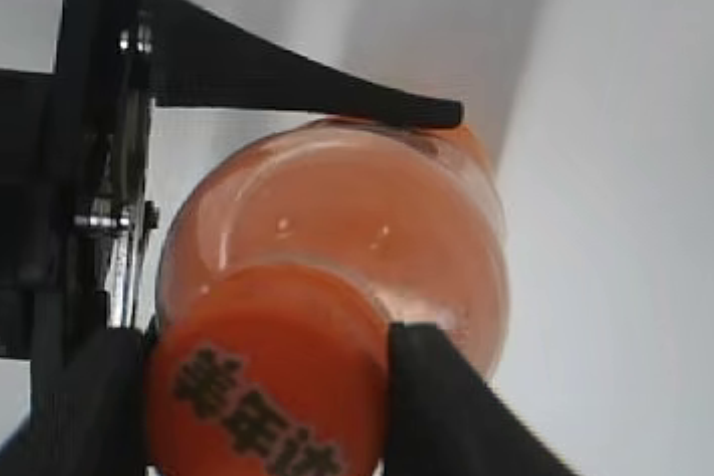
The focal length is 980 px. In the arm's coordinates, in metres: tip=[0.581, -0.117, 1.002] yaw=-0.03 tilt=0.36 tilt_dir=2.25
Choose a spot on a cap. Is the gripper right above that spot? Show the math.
Cap: pixel (268, 378)
Going straight down, the gripper lands at: (270, 402)
Offset right in the image ≈ 0.001 m
Offset up in the image ≈ 0.006 m
Image right, in the arm's axes = (cos(yaw), sin(yaw)) = (cos(-0.03), sin(-0.03)) = (1.000, -0.030)
Image up, in the arm's axes = (-sin(yaw), cos(yaw)) = (0.030, 1.000)
Move = offset right × image right + offset up × image up = 0.001 × (1.000, -0.030) + 0.006 × (0.030, 1.000) = (0.001, 0.006) m
Target = tip + move = (0.581, -0.117) + (0.001, 0.006) = (0.582, -0.111) m
Length of the move = √(0.001² + 0.006²) = 0.006 m
Lined up (within 0.02 m)? 0.006 < 0.02, so yes
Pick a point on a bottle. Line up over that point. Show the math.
Bottle: pixel (344, 227)
Going straight down, the gripper lands at: (270, 402)
Offset right in the image ≈ 0.005 m
Offset up in the image ≈ 0.016 m
Image right, in the arm's axes = (cos(yaw), sin(yaw)) = (cos(-0.03), sin(-0.03)) = (1.000, -0.030)
Image up, in the arm's axes = (-sin(yaw), cos(yaw)) = (0.030, 1.000)
Move = offset right × image right + offset up × image up = 0.005 × (1.000, -0.030) + 0.016 × (0.030, 1.000) = (0.005, 0.016) m
Target = tip + move = (0.581, -0.117) + (0.005, 0.016) = (0.586, -0.101) m
Length of the move = √(0.005² + 0.016²) = 0.017 m
Lined up before the move (within 0.02 m)? 0.017 < 0.02, so yes
